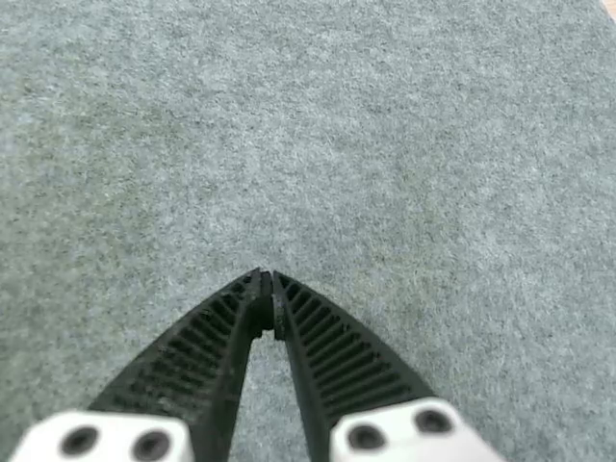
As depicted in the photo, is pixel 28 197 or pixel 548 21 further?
pixel 548 21

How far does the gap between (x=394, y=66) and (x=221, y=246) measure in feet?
0.471

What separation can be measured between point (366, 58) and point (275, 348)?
0.542 ft

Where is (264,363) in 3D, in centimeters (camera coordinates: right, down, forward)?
(-1.5, 5.4, 17.1)

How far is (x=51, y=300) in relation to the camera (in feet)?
0.543

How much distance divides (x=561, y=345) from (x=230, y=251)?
0.515 feet

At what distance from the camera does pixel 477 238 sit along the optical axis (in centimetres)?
21.5

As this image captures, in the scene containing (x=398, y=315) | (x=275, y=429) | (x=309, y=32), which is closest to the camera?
(x=275, y=429)

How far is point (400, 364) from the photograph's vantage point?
93 millimetres

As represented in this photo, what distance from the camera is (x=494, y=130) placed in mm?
244

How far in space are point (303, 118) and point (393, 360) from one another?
0.153m

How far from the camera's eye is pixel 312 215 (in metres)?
0.201

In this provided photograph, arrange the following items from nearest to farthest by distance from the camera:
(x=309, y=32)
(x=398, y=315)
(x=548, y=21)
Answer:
(x=398, y=315) < (x=309, y=32) < (x=548, y=21)

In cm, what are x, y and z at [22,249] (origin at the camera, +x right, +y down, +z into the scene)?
(-10.8, 1.0, 17.0)

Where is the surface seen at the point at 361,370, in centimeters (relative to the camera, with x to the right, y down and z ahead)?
(1.2, 3.0, 9.1)

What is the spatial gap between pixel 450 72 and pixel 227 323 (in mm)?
210

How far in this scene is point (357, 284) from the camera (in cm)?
19.2

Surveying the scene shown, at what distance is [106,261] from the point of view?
17.4cm

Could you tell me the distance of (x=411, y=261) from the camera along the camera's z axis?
202mm

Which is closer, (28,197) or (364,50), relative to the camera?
(28,197)

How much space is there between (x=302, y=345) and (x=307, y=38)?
0.624 ft

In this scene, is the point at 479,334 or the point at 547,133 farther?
the point at 547,133

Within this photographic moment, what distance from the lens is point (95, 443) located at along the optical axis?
2.84 inches
